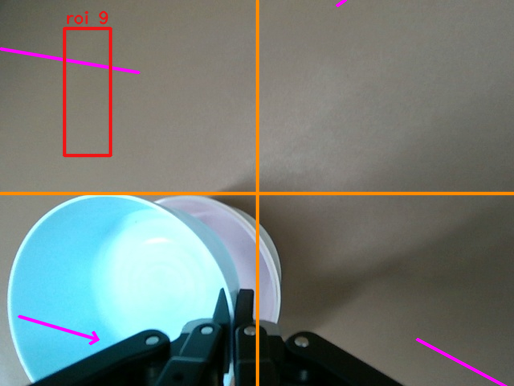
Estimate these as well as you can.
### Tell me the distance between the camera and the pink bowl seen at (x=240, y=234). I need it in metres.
roughly 0.225 m

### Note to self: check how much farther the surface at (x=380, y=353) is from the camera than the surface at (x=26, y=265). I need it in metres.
roughly 0.057 m

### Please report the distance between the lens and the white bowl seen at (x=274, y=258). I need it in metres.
roughly 0.220 m

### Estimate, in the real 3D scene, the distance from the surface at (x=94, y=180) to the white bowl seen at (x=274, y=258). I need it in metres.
roughly 0.178 m

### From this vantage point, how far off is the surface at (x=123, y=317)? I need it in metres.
roughly 0.180 m

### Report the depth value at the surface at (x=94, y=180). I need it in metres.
roughly 0.276 m

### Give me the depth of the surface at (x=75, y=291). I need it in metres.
roughly 0.168 m

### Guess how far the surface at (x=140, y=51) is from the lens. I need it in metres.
roughly 0.253 m

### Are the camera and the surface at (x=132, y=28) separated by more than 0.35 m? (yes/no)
no

